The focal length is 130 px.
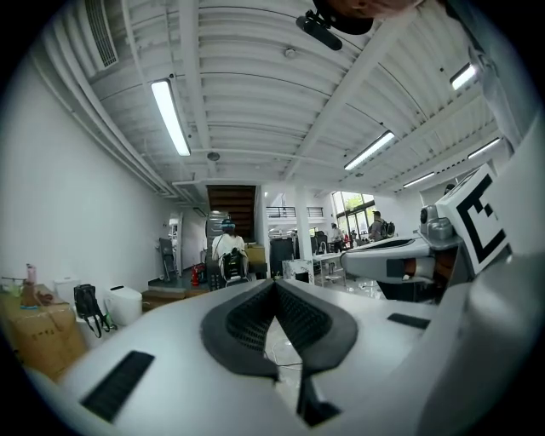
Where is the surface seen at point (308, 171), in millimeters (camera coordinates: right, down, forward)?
(936, -1191, 3162)

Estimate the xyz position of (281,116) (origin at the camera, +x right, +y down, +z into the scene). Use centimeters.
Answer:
(12.9, -147.9, 158.9)

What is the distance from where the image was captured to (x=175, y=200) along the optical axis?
354.8 cm

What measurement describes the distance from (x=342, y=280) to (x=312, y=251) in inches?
44.70

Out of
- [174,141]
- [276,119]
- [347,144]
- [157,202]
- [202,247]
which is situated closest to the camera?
[174,141]

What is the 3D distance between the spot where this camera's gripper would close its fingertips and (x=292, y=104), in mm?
2059

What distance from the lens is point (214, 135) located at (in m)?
1.801

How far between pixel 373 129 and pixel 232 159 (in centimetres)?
279.5

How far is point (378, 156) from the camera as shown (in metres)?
2.362

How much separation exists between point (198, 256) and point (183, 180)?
279.4 cm

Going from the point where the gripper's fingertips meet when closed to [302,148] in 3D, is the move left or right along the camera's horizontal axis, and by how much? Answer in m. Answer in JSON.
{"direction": "right", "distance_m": 0.539}

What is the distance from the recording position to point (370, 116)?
4.669ft

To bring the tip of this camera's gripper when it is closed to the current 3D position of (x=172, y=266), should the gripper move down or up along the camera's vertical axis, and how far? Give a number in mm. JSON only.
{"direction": "down", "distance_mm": 1268}

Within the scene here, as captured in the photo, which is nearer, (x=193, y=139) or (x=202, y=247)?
(x=193, y=139)

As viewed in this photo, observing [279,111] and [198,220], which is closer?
[279,111]

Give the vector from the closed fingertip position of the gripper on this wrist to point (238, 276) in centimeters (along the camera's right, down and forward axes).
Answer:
(-43.5, 69.5, 140.7)

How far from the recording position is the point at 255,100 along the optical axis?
4.281 ft

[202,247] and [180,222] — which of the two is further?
[202,247]

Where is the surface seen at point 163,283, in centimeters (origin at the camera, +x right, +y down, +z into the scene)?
(-255.4, 155.1, 229.0)

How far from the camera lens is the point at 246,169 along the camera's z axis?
291.2 cm

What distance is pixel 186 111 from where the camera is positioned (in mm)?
1242

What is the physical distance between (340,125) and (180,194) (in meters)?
3.967

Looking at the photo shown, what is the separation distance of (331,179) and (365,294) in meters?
3.109

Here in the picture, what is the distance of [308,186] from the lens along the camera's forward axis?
3.393 meters

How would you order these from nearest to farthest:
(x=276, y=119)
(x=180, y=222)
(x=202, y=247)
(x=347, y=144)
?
(x=276, y=119), (x=347, y=144), (x=180, y=222), (x=202, y=247)

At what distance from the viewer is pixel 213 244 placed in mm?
1621

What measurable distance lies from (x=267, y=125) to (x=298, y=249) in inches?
114.50
